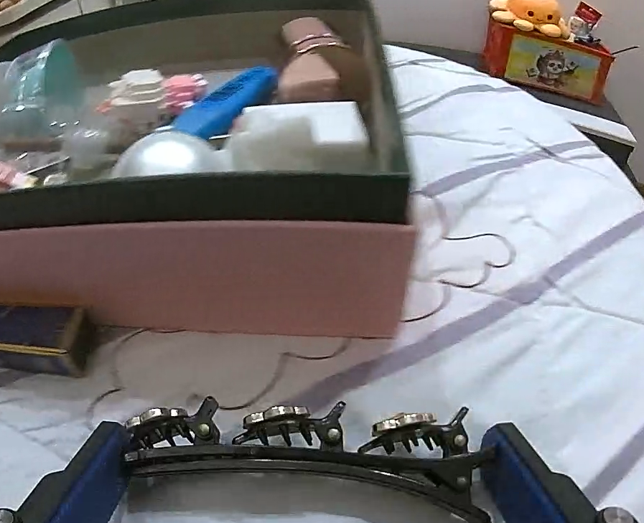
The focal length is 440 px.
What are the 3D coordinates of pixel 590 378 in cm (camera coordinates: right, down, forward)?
(8.8, 3.5, 12.1)

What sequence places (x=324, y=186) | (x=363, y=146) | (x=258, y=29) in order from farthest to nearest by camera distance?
(x=258, y=29) → (x=363, y=146) → (x=324, y=186)

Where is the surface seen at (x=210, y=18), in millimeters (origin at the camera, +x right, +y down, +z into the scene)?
(-74, -171, 268)

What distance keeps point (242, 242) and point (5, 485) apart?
10.5 centimetres

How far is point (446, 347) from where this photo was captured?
0.131 meters

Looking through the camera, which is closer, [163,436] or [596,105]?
[163,436]

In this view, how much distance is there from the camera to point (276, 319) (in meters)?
0.130

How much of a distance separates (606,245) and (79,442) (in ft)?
0.692

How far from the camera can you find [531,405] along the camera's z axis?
4.57 inches

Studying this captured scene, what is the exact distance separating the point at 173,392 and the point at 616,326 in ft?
0.503

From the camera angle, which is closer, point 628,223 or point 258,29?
point 628,223

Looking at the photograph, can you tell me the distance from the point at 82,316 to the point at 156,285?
34 mm

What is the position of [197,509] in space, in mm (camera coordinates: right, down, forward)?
(-32, 63, 97)

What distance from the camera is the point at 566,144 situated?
0.216m

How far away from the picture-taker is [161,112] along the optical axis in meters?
0.207

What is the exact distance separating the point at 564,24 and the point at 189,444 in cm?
124.5

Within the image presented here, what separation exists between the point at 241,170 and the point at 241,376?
5.9 cm

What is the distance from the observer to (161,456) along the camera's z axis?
0.095m

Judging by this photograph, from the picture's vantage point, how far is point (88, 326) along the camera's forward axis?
0.133 m

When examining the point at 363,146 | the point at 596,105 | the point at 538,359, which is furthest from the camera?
the point at 596,105

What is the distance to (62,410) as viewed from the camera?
117mm

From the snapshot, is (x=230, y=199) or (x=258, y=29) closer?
(x=230, y=199)

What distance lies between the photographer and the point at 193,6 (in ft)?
0.860
